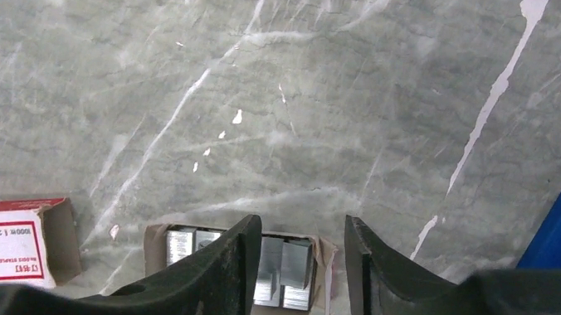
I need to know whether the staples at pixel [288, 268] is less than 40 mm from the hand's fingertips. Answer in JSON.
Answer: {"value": true}
